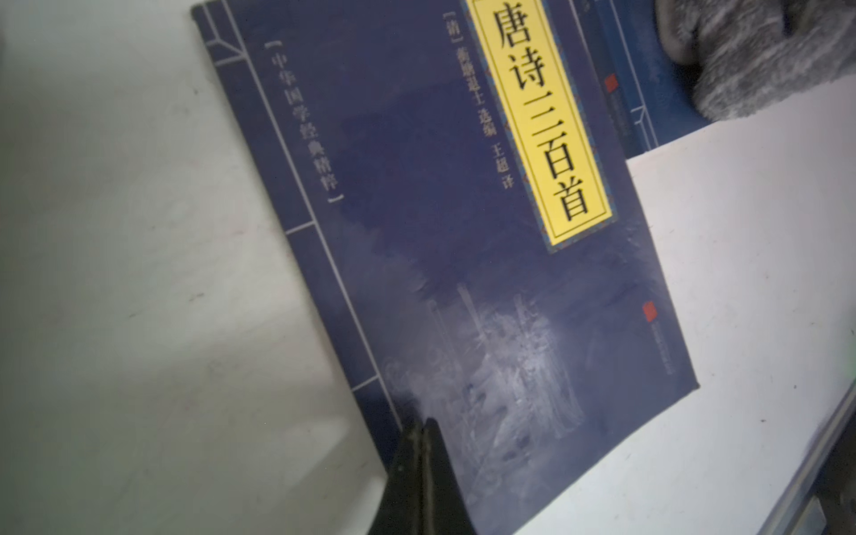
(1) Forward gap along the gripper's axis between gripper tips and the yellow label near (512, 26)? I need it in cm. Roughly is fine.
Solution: 9 centimeters
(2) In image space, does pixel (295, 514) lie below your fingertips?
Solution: Yes
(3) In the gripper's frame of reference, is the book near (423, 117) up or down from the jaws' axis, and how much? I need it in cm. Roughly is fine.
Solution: Up: 8 centimeters
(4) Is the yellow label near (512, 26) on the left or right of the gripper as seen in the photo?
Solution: Right
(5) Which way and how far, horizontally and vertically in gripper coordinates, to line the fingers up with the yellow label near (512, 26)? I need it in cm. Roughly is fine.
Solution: Right: 4 centimeters; up: 11 centimeters
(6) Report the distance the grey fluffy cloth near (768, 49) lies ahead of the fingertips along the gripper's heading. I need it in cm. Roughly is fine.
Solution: 9 centimeters
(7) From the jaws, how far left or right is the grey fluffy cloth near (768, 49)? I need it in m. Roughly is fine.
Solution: Right: 0.15 meters
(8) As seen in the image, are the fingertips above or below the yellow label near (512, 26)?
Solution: Below
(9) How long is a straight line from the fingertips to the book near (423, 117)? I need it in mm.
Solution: 101 millimeters
